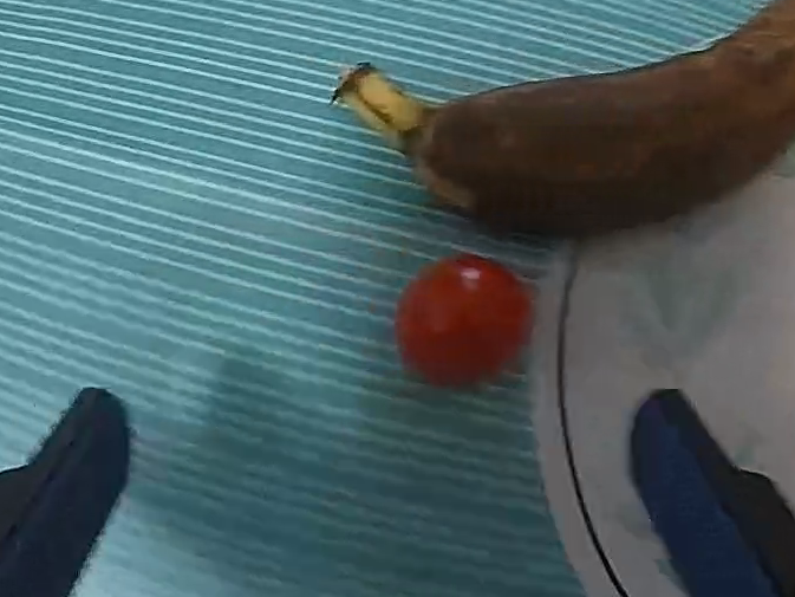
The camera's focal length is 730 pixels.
1. If the wrist rolled 180 degrees so the camera is upside down, would the small red tomato at <462, 319> show up to the right or left of the brown banana?
right
2. With pixel x growing to the right, is the x of the brown banana minus the x of the small red tomato at <462, 319> positive or negative?
positive
3. If a banner gradually covered the image from the bottom up, which of the brown banana or the small red tomato at <462, 319> would be hidden first?
the small red tomato
